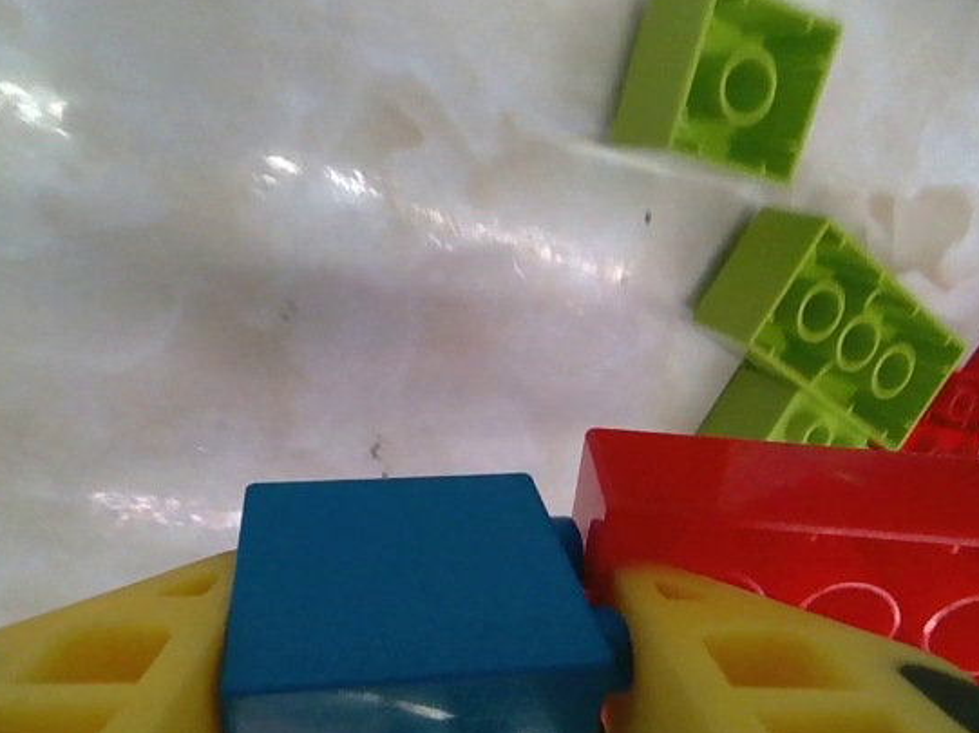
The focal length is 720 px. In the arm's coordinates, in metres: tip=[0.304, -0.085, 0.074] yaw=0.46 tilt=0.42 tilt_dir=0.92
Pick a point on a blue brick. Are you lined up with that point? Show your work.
Blue brick: at (404, 596)
Spot straight below the gripper: (433, 589)
Offset right in the image ≈ -0.009 m
Offset up in the image ≈ 0.011 m
Image right, in the arm's axes = (cos(yaw), sin(yaw)) = (cos(0.46), sin(0.46)) = (0.896, 0.444)
Image up, in the arm's axes = (-sin(yaw), cos(yaw)) = (-0.444, 0.896)
Move = offset right · image right + offset up · image up = -0.009 · (0.896, 0.444) + 0.011 · (-0.444, 0.896) = (-0.013, 0.006) m
Target = tip + move = (0.304, -0.085) + (-0.013, 0.006) = (0.291, -0.079) m
Length of the move = √((-0.013)² + 0.006²) = 0.014 m
Lined up (within 0.02 m)? 0.014 < 0.02, so yes
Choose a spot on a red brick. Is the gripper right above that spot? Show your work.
Red brick: at (802, 505)
Spot straight below the gripper: (433, 589)
Offset right in the image ≈ 0.038 m
Offset up in the image ≈ 0.017 m
Image right, in the arm's axes = (cos(yaw), sin(yaw)) = (cos(0.46), sin(0.46)) = (0.896, 0.444)
Image up, in the arm's axes = (-sin(yaw), cos(yaw)) = (-0.444, 0.896)
Move = offset right · image right + offset up · image up = 0.038 · (0.896, 0.444) + 0.017 · (-0.444, 0.896) = (0.027, 0.032) m
Target = tip + move = (0.304, -0.085) + (0.027, 0.032) = (0.331, -0.053) m
Length of the move = √(0.027² + 0.032²) = 0.042 m
Lined up (within 0.02 m)? 0.042 ≥ 0.02, so no
